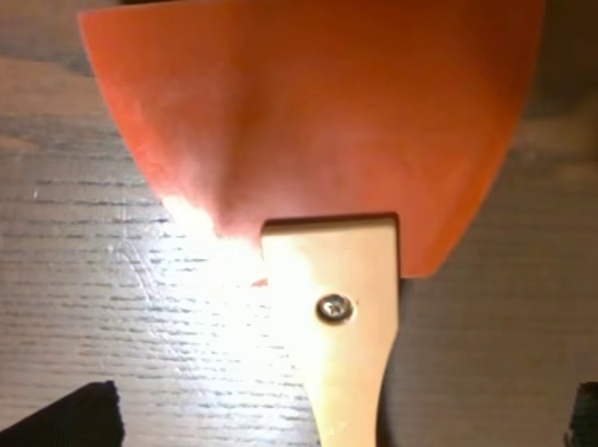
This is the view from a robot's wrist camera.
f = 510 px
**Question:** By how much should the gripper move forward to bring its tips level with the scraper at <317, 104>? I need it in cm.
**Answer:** Roughly 3.9 centimeters.

